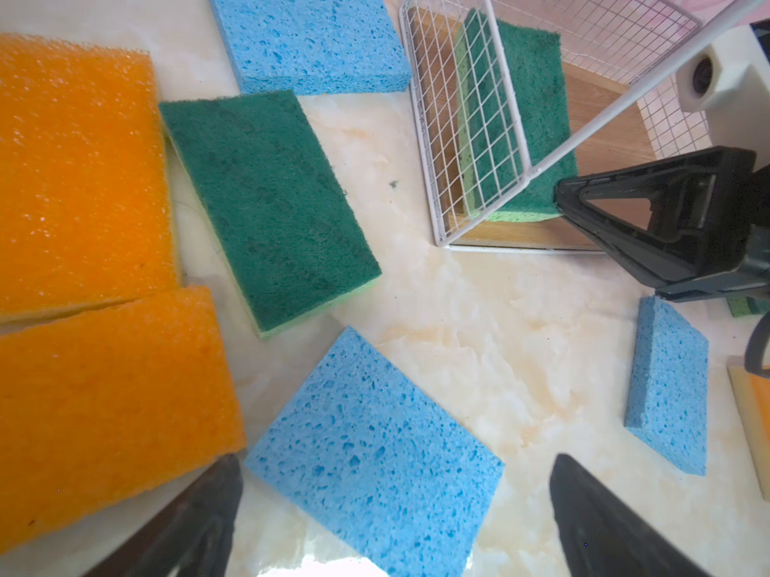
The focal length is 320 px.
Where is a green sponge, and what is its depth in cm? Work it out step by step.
Location: (245, 141)
Endpoints: (223, 98), (323, 307)
Span in the image = sqrt((323 - 223)^2 + (307 - 98)^2) = 232 px
Real span ≈ 11.7 cm
Depth = focal length * real span / span in the image = 320 * 11.7 / 232 = 16.1 cm
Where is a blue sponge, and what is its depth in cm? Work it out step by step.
Location: (364, 453)
Endpoints: (295, 394), (476, 534)
Span in the image = sqrt((476 - 295)^2 + (534 - 394)^2) = 229 px
Real span ≈ 11.7 cm
Depth = focal length * real span / span in the image = 320 * 11.7 / 229 = 16.3 cm
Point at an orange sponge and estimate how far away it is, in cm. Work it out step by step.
Location: (91, 405)
Endpoints: (50, 324), (95, 510)
Span in the image = sqrt((95 - 50)^2 + (510 - 324)^2) = 191 px
Real span ≈ 6.5 cm
Depth = focal length * real span / span in the image = 320 * 6.5 / 191 = 10.9 cm
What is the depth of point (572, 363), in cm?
24.7
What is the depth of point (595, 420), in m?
0.241
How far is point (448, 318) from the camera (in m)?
0.213
